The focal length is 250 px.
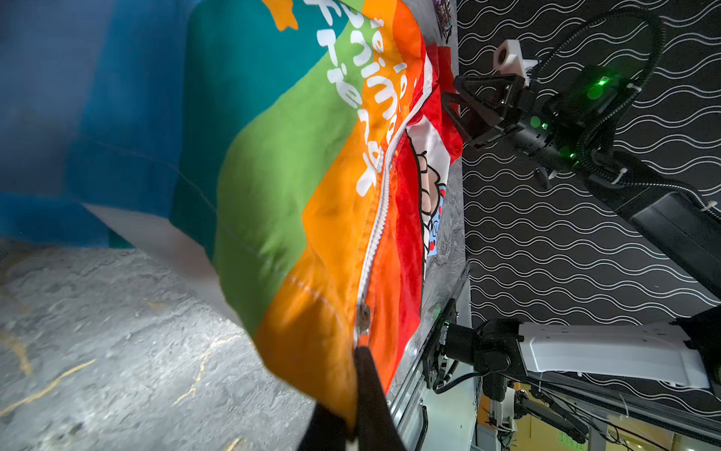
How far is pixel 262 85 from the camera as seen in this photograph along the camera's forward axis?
0.295 ft

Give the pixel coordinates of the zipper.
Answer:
(374,234)

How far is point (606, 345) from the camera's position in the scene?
36.3 centimetres

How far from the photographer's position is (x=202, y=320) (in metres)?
0.15

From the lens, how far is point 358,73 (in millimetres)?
156

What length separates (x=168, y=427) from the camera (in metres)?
0.14

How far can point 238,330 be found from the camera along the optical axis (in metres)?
0.17

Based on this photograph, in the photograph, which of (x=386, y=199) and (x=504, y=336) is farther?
(x=504, y=336)

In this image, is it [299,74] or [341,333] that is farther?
[299,74]

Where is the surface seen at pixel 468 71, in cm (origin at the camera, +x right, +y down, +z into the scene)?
(29.9, -35.2, 66.3)

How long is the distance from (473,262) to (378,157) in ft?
2.31

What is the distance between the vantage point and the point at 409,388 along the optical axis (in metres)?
0.40

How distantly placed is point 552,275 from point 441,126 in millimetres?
528

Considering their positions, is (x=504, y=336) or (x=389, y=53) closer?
(x=389, y=53)

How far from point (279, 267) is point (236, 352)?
0.414ft

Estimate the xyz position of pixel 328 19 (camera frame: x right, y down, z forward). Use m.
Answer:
(-0.015, -0.098, 0.135)

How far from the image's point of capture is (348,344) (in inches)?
2.94

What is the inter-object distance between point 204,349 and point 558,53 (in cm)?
78.2
